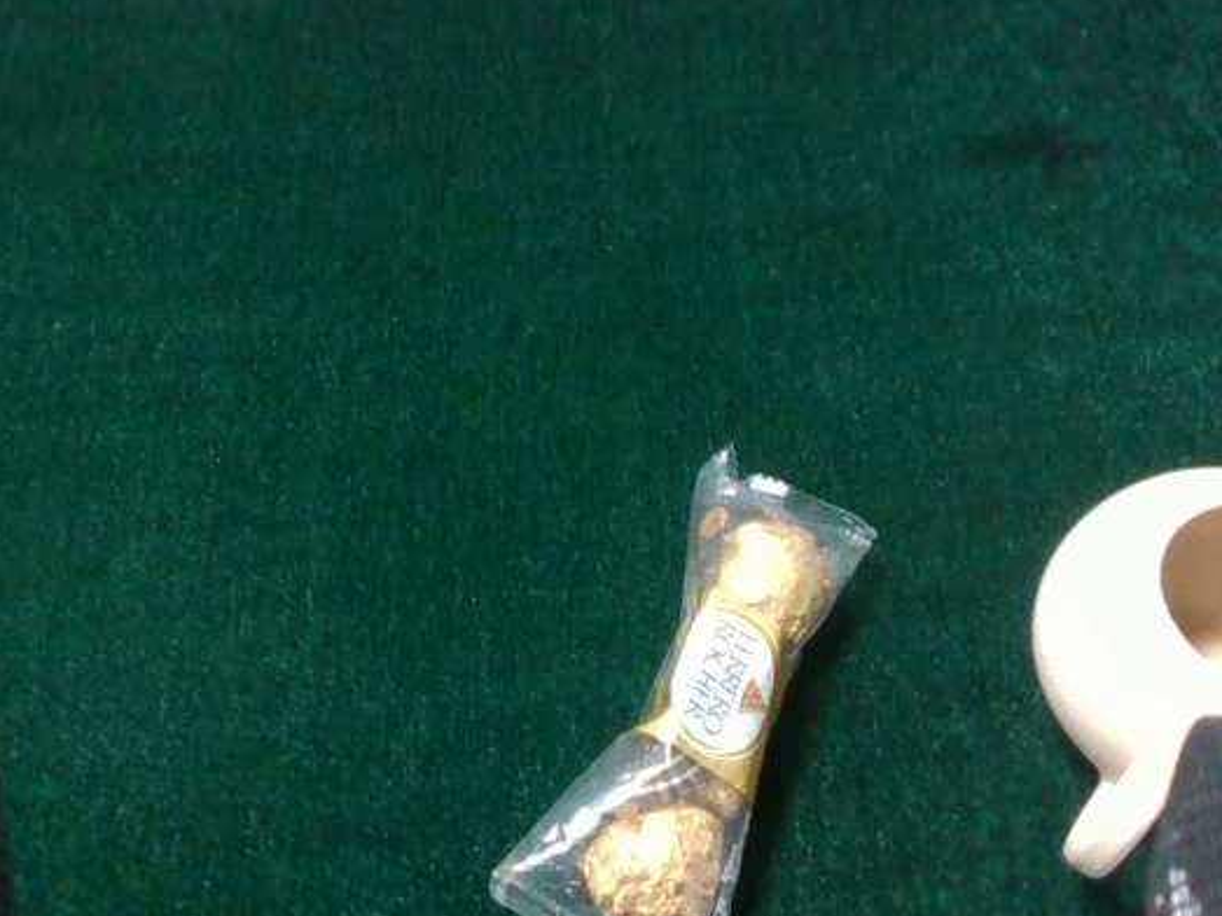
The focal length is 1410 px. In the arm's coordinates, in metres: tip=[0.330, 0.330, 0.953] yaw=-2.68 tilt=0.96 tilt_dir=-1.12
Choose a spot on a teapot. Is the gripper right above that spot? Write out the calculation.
Teapot: pixel (1153, 655)
Where the gripper would land: below the image
Error right in the image ≈ 0.142 m
Error up in the image ≈ 0.096 m
Image right, in the arm's axes = (cos(yaw), sin(yaw)) = (cos(-2.68), sin(-2.68)) = (-0.895, -0.445)
Image up, in the arm's axes = (-sin(yaw), cos(yaw)) = (0.445, -0.895)
Move = error right * image right + error up * image up = 0.142 * (-0.895, -0.445) + 0.096 * (0.445, -0.895) = (-0.084, -0.149) m
New position = tip + move = (0.330, 0.330) + (-0.084, -0.149) = (0.246, 0.181) m
Distance to move = sqrt((-0.084)^2 + (-0.149)^2) = 0.171 m
Lined up (within 0.02 m)? 0.171 >= 0.02, so no
